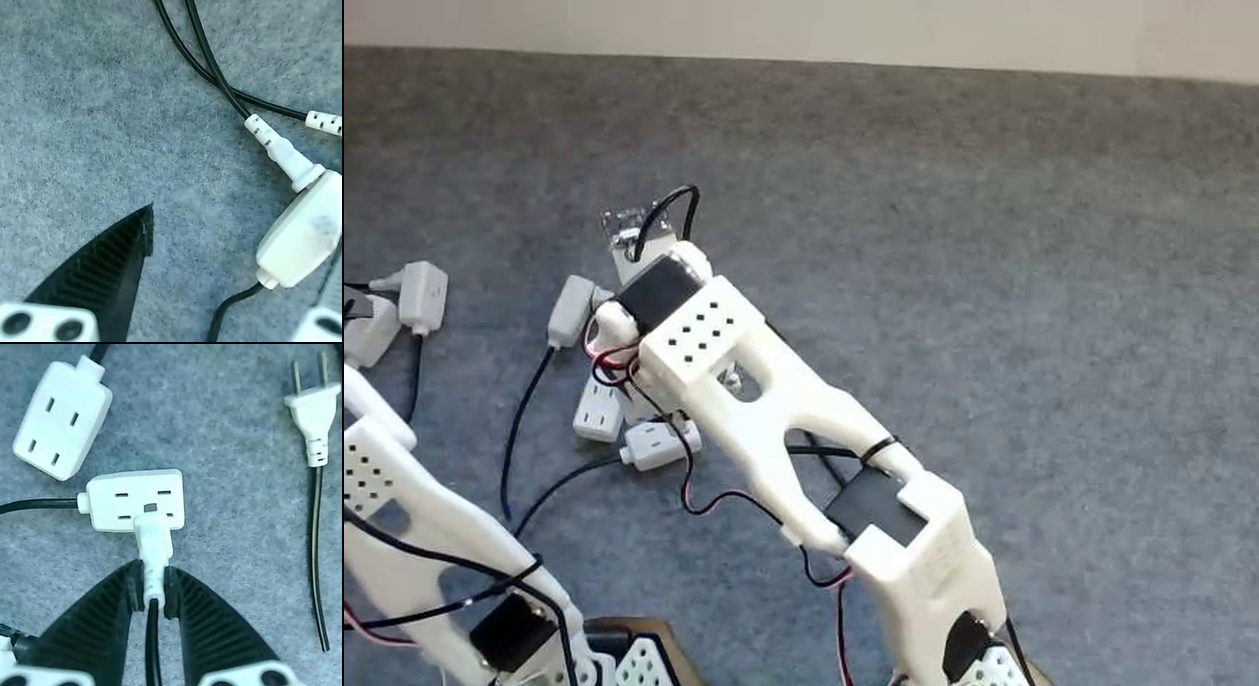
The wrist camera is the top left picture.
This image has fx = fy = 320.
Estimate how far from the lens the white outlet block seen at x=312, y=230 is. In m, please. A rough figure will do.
about 0.14 meters

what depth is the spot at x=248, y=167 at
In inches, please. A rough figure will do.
about 7 inches

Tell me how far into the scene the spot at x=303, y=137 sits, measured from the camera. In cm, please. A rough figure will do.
about 17 centimeters

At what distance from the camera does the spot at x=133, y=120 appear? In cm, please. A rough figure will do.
about 19 centimeters

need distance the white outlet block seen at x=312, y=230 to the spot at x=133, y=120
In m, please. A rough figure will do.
about 0.11 meters

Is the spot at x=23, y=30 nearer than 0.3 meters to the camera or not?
yes

